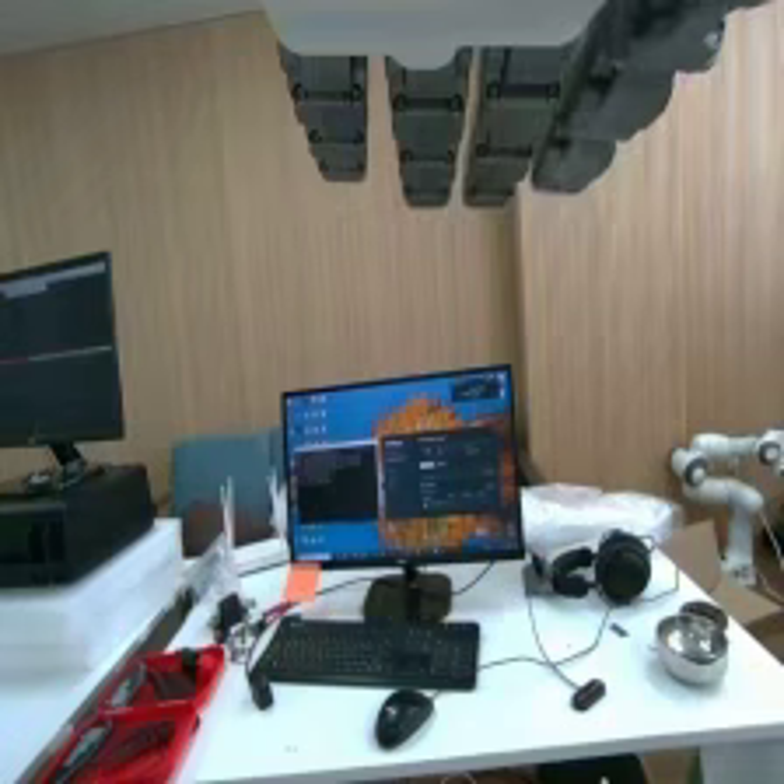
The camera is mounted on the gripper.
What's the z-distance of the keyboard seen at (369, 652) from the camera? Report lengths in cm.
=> Roughly 95.4 cm
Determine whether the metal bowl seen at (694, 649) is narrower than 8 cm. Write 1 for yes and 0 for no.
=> 0
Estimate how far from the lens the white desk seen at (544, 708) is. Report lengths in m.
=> Roughly 0.792 m
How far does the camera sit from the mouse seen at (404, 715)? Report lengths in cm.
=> Roughly 77.2 cm
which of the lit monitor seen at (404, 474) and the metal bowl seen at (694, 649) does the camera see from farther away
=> The lit monitor
